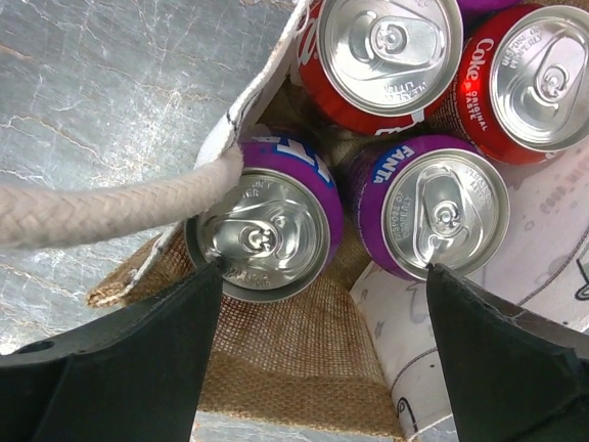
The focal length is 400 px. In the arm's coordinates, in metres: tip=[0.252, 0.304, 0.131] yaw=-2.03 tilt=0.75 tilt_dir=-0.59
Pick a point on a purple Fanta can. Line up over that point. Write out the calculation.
Purple Fanta can: at (478, 0)
Going straight down, the gripper lands at: (320, 272)
Offset right in the picture ≈ 0.059 m
Offset up in the picture ≈ 0.103 m
Picture right, in the arm's axes = (cos(yaw), sin(yaw)) = (cos(-2.03), sin(-2.03)) = (-0.443, -0.896)
Picture up, in the arm's axes = (-sin(yaw), cos(yaw)) = (0.896, -0.443)
Move = offset right × picture right + offset up × picture up = 0.059 × (-0.443, -0.896) + 0.103 × (0.896, -0.443) = (0.066, -0.098) m
New position = tip + move = (0.252, 0.304) + (0.066, -0.098) = (0.318, 0.206) m
Length of the move = √(0.066² + (-0.098)²) = 0.118 m
Already lined up (within 0.02 m)? 0.118 ≥ 0.02, so no
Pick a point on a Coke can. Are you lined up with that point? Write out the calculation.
Coke can: at (533, 90)
Going straight down, the gripper lands at: (320, 272)
Offset right in the picture ≈ 0.081 m
Offset up in the picture ≈ 0.070 m
Picture right, in the arm's axes = (cos(yaw), sin(yaw)) = (cos(-2.03), sin(-2.03)) = (-0.443, -0.896)
Picture up, in the arm's axes = (-sin(yaw), cos(yaw)) = (0.896, -0.443)
Move = offset right × picture right + offset up × picture up = 0.081 × (-0.443, -0.896) + 0.070 × (0.896, -0.443) = (0.027, -0.104) m
New position = tip + move = (0.252, 0.304) + (0.027, -0.104) = (0.279, 0.200) m
Length of the move = √(0.027² + (-0.104)²) = 0.107 m
Lined up (within 0.02 m)? 0.107 ≥ 0.02, so no
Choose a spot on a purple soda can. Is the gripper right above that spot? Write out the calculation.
Purple soda can: at (427, 200)
Going straight down, the gripper lands at: (320, 272)
Offset right in the picture ≈ 0.043 m
Offset up in the picture ≈ 0.028 m
Picture right, in the arm's axes = (cos(yaw), sin(yaw)) = (cos(-2.03), sin(-2.03)) = (-0.443, -0.896)
Picture up, in the arm's axes = (-sin(yaw), cos(yaw)) = (0.896, -0.443)
Move = offset right × picture right + offset up × picture up = 0.043 × (-0.443, -0.896) + 0.028 × (0.896, -0.443) = (0.006, -0.051) m
New position = tip + move = (0.252, 0.304) + (0.006, -0.051) = (0.258, 0.253) m
Length of the move = √(0.006² + (-0.051)²) = 0.051 m
Lined up (within 0.02 m)? 0.051 ≥ 0.02, so no
